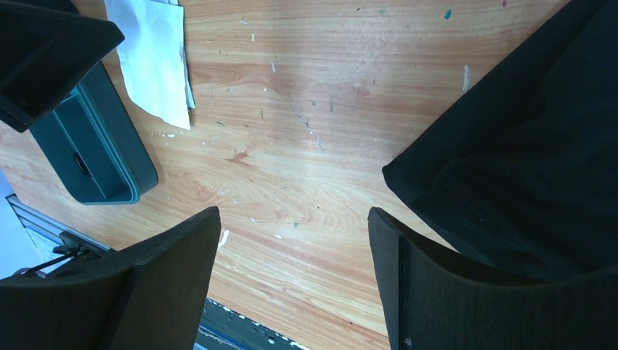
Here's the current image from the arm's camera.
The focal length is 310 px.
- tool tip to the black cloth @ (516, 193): 9.4 cm
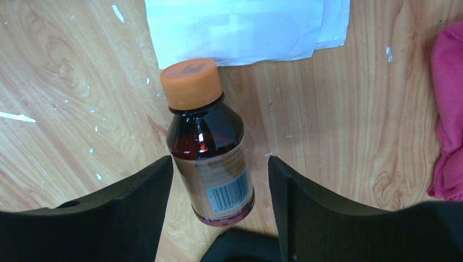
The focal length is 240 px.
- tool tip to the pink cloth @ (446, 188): 17.2 cm
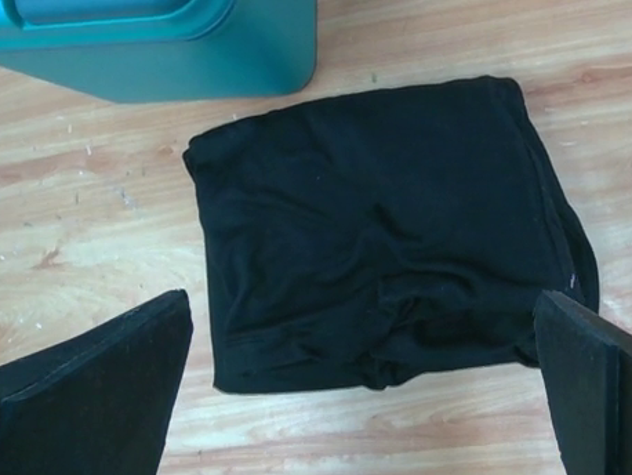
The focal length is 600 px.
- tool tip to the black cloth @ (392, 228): 16.5 cm
